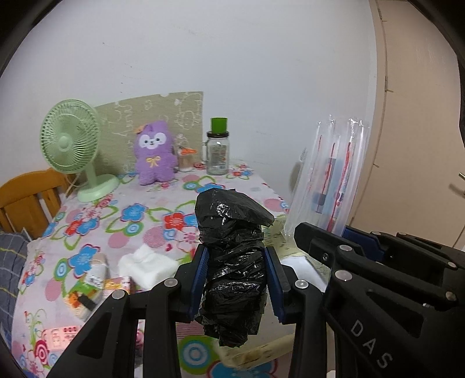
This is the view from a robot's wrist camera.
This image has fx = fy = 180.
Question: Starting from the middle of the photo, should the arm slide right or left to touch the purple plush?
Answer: Left

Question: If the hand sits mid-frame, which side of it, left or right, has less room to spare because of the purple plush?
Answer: Left

